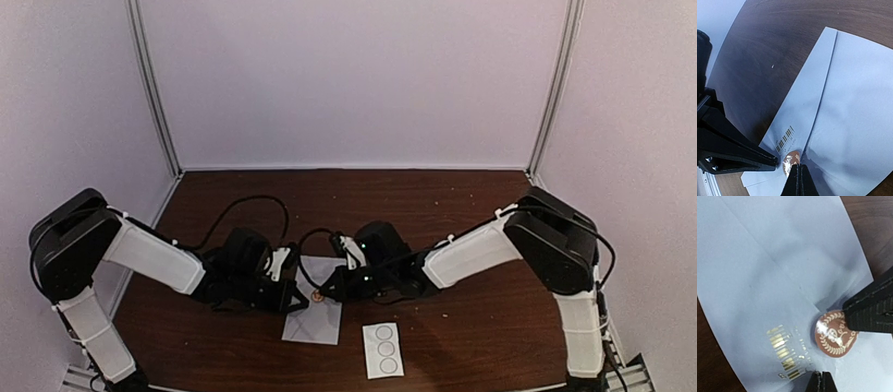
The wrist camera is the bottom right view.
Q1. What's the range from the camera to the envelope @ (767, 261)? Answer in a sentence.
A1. The envelope @ (767, 261) sits 9.3 centimeters from the camera.

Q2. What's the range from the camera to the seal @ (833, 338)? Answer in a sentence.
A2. The seal @ (833, 338) sits 9.3 centimeters from the camera.

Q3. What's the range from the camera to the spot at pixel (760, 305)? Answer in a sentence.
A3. The spot at pixel (760, 305) sits 8.9 centimeters from the camera.

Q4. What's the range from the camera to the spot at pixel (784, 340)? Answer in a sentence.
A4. The spot at pixel (784, 340) sits 9.2 centimeters from the camera.

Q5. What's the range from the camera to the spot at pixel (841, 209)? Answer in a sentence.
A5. The spot at pixel (841, 209) sits 12.1 centimeters from the camera.

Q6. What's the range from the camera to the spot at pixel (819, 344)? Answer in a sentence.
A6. The spot at pixel (819, 344) sits 9.2 centimeters from the camera.

